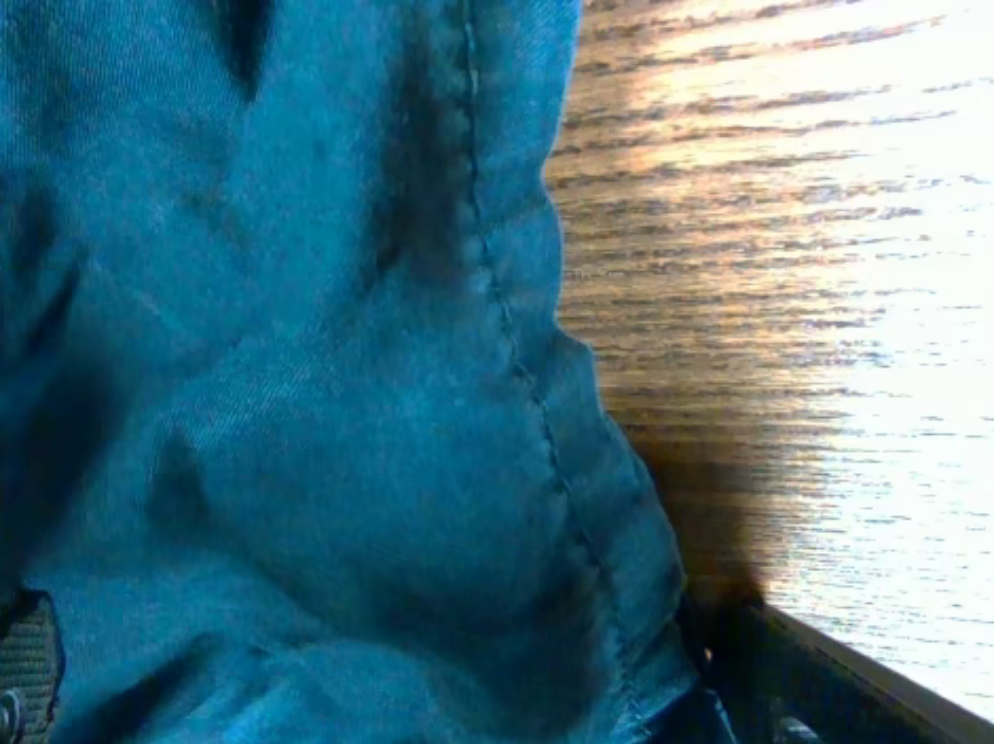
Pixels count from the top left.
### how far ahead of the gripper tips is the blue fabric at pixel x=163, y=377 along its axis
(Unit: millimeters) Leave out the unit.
11

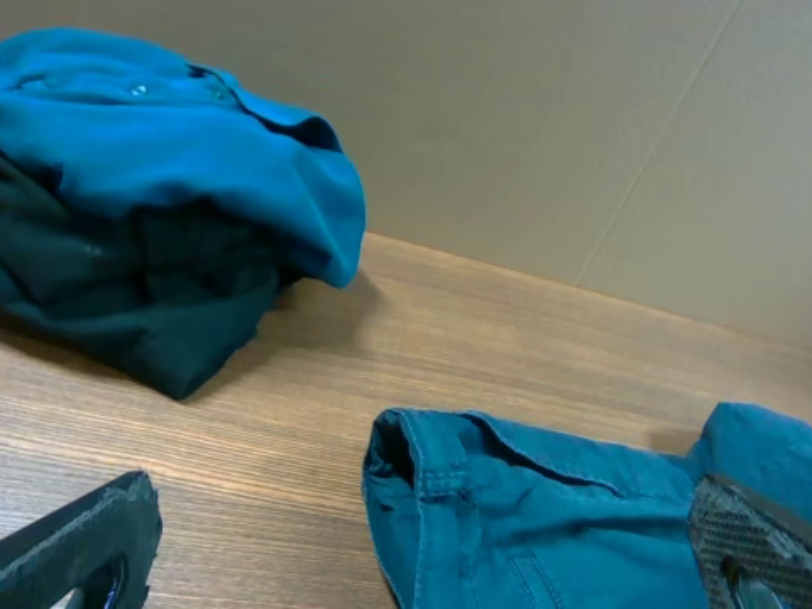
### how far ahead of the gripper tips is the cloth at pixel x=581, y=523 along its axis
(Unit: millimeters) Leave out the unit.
146

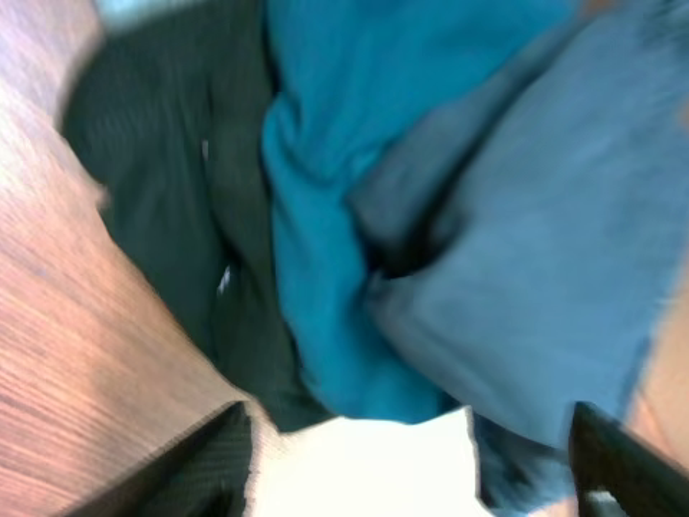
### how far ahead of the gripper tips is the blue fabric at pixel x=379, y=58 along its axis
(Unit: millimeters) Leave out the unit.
143

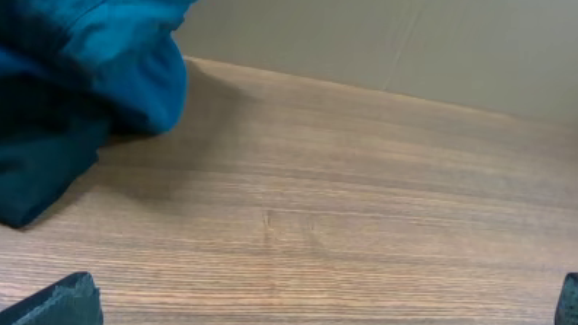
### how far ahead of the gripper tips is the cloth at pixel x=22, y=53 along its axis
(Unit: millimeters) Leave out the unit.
213

